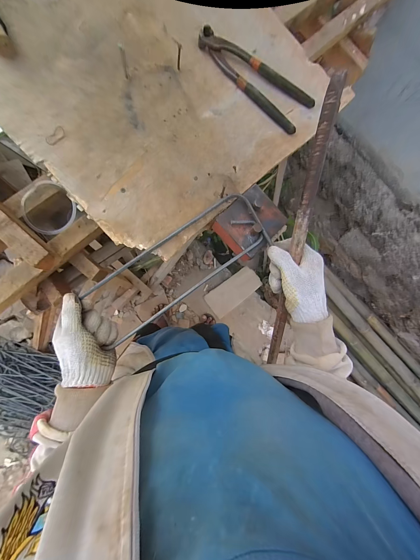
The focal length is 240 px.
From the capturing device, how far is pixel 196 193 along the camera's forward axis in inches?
15.91

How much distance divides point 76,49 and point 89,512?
58.5 centimetres

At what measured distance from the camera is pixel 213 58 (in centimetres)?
40.8

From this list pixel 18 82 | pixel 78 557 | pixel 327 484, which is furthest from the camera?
pixel 18 82

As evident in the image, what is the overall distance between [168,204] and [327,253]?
149.8 centimetres

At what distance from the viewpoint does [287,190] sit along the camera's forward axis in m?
1.466

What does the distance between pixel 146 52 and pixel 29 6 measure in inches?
7.34

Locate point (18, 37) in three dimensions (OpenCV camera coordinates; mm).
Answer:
(-298, -379, 367)

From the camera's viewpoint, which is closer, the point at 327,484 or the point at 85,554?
the point at 85,554

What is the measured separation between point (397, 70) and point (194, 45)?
0.774m

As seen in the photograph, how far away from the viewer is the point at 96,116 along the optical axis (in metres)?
0.385

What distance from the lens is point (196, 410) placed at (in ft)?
0.765

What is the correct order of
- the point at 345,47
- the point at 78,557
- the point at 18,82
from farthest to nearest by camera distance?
the point at 345,47
the point at 18,82
the point at 78,557

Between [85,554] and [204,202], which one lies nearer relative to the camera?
[85,554]

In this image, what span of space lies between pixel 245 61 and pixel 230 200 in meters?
0.243

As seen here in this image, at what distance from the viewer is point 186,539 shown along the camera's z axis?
0.422 ft

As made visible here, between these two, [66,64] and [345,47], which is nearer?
[66,64]

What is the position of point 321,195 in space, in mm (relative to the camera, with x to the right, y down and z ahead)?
(612, -467, 1295)

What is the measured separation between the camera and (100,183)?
383mm

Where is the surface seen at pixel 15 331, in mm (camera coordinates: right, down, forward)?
(-995, 264, 1204)

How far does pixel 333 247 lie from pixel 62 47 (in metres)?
1.569

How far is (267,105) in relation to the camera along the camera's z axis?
16.26 inches

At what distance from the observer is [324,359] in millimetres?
350
